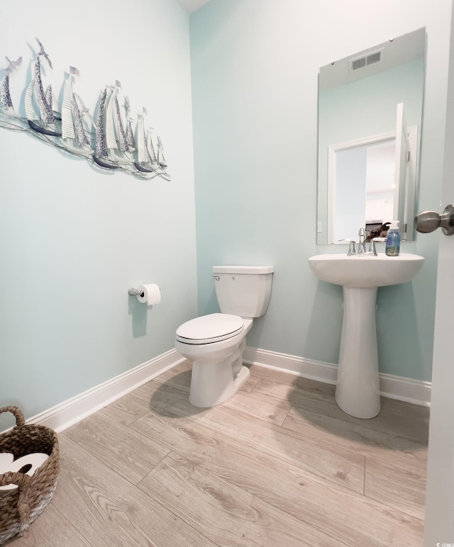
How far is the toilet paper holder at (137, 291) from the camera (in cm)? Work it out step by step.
Endpoints: (127, 291), (144, 292)
Actual size ≈ 9.7 cm
Size in the image = √((144 - 127)² + (292 - 291)²) = 17 px
Focal length ≈ 230 px
Depth = focal length · actual size / size in the image = 230 · 9.7 / 17 = 131.2 cm
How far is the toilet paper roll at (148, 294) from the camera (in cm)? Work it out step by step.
Endpoints: (136, 297), (161, 297)
Actual size ≈ 14.5 cm
Size in the image = 161 - 136 = 25 px
Depth = focal length · actual size / size in the image = 230 · 14.5 / 25 = 133.4 cm
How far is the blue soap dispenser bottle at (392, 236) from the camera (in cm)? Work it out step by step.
Endpoints: (394, 220), (392, 257)
Actual size ≈ 17.9 cm
Size in the image = √((394 - 392)² + (257 - 220)²) = 37 px
Depth = focal length · actual size / size in the image = 230 · 17.9 / 37 = 111.3 cm
